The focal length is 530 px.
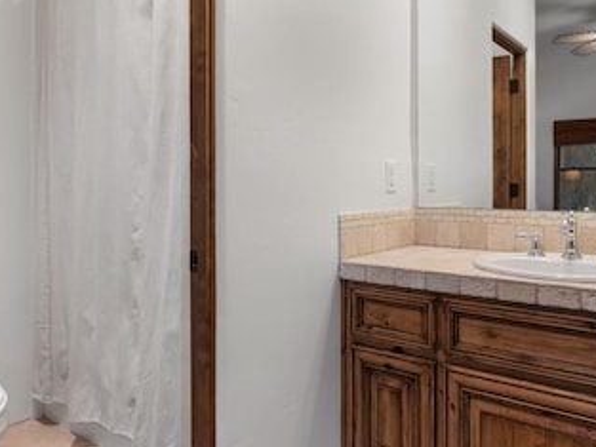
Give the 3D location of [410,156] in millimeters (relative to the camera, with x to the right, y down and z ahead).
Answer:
(445, -267, 2049)

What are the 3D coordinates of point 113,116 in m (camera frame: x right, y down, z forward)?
(-0.71, -0.42, 2.05)

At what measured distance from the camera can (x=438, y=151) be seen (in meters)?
2.05

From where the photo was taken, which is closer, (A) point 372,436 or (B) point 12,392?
(A) point 372,436

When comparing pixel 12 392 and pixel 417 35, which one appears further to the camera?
pixel 12 392

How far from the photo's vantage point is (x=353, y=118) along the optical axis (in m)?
1.73

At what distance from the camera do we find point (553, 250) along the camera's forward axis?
1.82 metres

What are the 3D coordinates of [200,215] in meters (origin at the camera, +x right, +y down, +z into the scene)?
(-0.24, -0.02, 1.33)

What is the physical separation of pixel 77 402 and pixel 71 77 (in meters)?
1.36

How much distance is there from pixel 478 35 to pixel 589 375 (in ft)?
4.22

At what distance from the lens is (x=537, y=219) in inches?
72.4

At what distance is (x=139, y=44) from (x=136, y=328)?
1.05 metres

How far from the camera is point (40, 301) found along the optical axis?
7.91ft

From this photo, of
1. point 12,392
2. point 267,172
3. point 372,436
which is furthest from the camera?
point 12,392

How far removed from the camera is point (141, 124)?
1941 mm

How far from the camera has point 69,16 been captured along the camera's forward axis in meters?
2.21

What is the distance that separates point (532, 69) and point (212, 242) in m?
1.33

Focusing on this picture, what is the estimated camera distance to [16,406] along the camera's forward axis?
243 cm

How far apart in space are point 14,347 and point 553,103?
8.00 ft

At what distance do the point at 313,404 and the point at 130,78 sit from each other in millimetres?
1313

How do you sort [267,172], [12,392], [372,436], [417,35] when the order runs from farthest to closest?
1. [12,392]
2. [417,35]
3. [372,436]
4. [267,172]

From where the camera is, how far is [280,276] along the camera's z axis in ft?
4.87

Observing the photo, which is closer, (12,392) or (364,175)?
(364,175)
